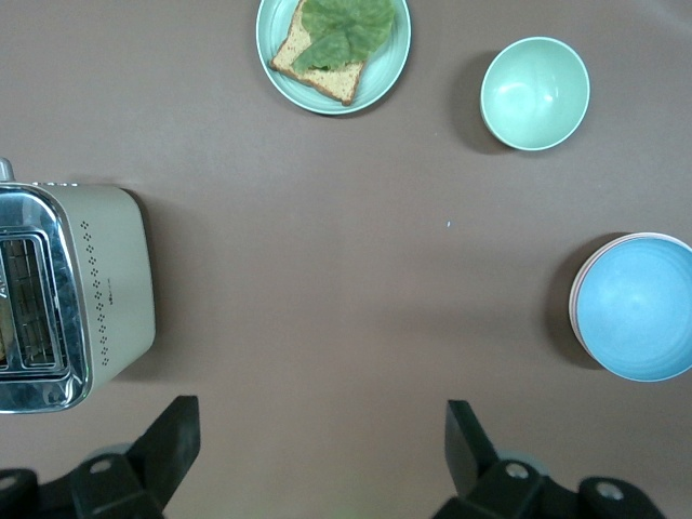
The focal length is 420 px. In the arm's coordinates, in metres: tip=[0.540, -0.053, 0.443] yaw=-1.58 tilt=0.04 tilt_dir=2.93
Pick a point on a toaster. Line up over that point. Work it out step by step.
Toaster: at (76, 292)
Going straight down, the gripper lands at: (345, 267)
Error right in the picture ≈ -0.279 m
Error up in the picture ≈ 0.002 m
Picture right, in the arm's axes = (cos(yaw), sin(yaw)) = (cos(-1.58), sin(-1.58)) = (-0.009, -1.000)
Picture up, in the arm's axes = (-sin(yaw), cos(yaw)) = (1.000, -0.009)
Move = error right × picture right + error up × picture up = -0.279 × (-0.009, -1.000) + 0.002 × (1.000, -0.009) = (0.005, 0.279) m
Goal = tip + move = (0.540, -0.053) + (0.005, 0.279) = (0.545, 0.226) m
Distance to move = √(0.005² + 0.279²) = 0.279 m
Lined up already (within 0.02 m)? 0.279 ≥ 0.02, so no
